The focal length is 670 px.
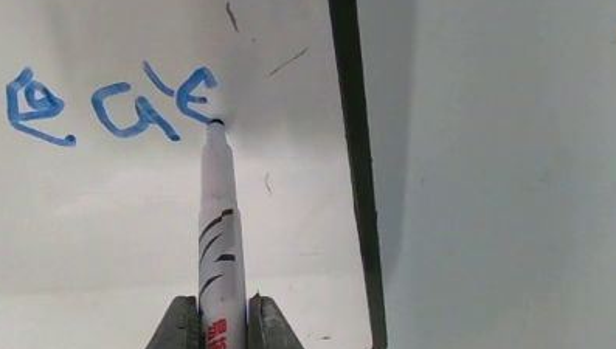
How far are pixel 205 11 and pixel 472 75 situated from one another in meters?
0.177

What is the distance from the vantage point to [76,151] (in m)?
0.188

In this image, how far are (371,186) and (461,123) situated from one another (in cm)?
11.2

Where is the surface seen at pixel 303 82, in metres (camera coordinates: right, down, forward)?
(-0.002, -0.022, 0.169)

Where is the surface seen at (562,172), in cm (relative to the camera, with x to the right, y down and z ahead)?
(10.7, 0.0, 29.8)

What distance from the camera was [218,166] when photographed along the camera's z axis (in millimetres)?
158

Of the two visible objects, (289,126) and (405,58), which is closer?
(289,126)

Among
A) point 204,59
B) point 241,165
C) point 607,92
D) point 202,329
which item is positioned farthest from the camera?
point 607,92

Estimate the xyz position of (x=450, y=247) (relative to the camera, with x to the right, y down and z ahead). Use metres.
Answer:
(0.062, 0.033, 0.302)

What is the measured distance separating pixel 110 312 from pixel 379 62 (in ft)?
0.520

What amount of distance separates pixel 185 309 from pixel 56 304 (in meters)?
0.157

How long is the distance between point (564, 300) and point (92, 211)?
0.204 meters

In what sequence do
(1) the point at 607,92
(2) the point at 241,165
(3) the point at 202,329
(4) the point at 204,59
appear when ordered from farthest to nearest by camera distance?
1. (1) the point at 607,92
2. (2) the point at 241,165
3. (4) the point at 204,59
4. (3) the point at 202,329

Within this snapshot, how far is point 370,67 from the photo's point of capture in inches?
12.03

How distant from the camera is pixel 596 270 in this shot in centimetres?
29.6

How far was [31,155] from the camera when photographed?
0.189 meters

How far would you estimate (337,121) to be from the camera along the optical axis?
0.589ft

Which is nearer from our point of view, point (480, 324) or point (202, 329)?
point (202, 329)

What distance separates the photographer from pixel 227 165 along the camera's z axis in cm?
15.9

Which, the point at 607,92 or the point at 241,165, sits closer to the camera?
the point at 241,165

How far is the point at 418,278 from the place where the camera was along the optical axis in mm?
304

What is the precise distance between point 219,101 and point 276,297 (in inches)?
3.98

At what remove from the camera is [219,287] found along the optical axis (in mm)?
127
